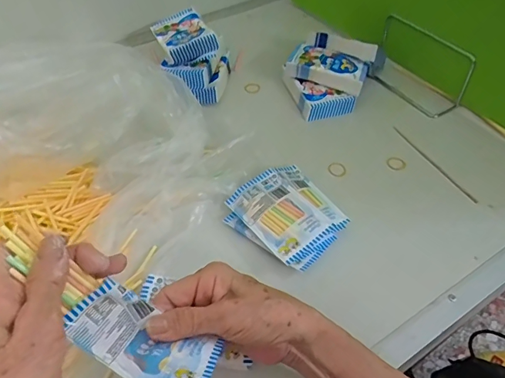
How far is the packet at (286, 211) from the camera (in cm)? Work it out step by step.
Edge pixels: (242, 184), (311, 255)
Actual size: about 10.3 cm
Size in the image = sqrt((311 - 242)^2 + (255 - 184)^2) = 99 px
Focal length: about 430 px
Distance = focal length * actual size / size in the image = 430 * 10.3 / 99 = 44.7 cm
